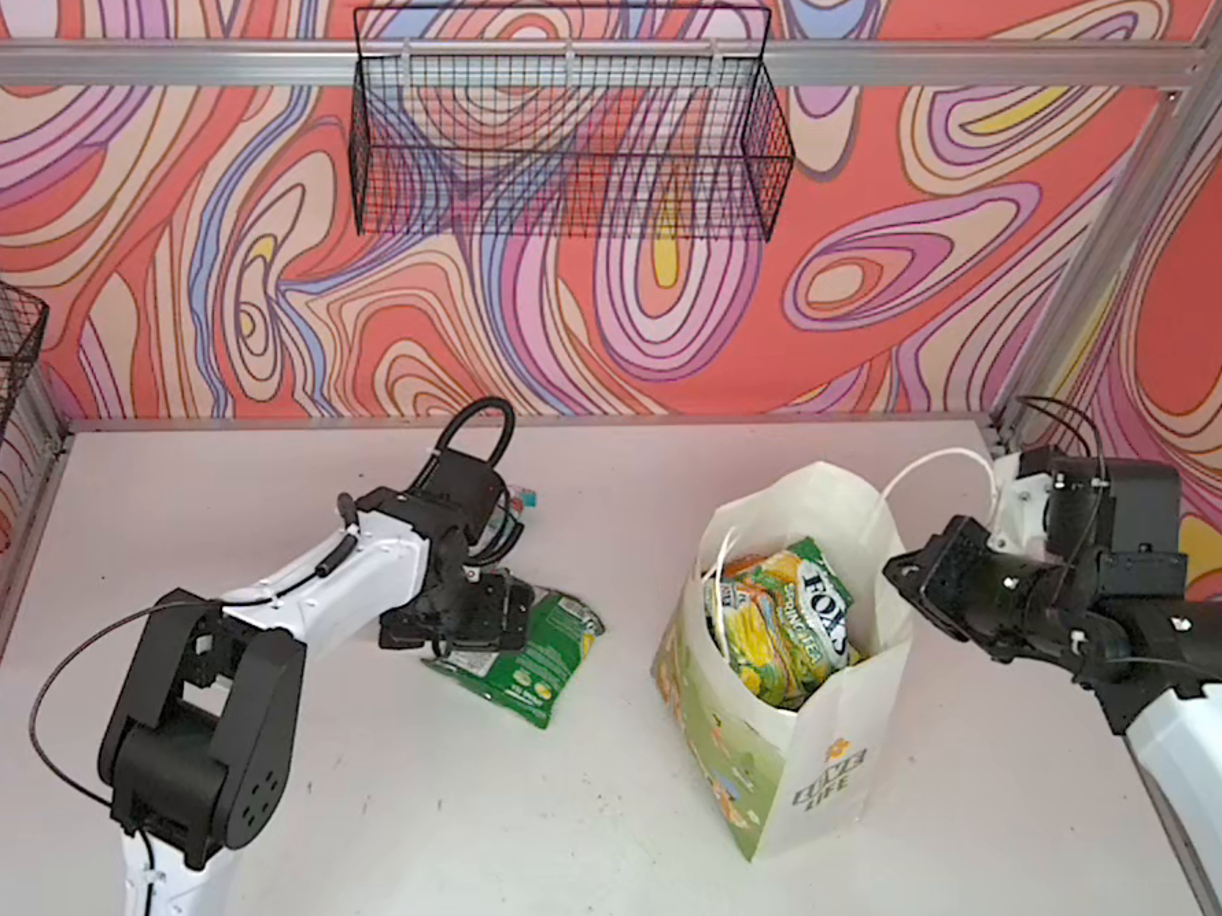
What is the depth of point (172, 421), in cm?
128.1
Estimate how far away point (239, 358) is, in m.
1.202
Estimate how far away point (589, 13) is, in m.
0.924
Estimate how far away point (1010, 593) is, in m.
0.649
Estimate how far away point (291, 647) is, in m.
0.555
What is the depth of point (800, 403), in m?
1.275
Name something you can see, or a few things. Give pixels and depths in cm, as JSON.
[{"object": "white paper bag with flowers", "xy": [779, 778], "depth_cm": 76.5}, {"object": "yellow-green Fox's candy bag", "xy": [782, 616], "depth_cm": 82.9}, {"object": "green Fox's candy bag", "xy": [530, 679], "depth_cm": 97.3}]
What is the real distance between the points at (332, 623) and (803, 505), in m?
0.436
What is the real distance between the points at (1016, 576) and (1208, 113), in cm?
61.4
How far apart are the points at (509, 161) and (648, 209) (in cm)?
15.9
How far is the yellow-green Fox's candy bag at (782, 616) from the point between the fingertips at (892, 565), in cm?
9.5
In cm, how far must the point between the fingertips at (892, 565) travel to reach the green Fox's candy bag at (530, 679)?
35.3
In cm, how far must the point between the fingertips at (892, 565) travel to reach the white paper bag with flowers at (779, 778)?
18.9
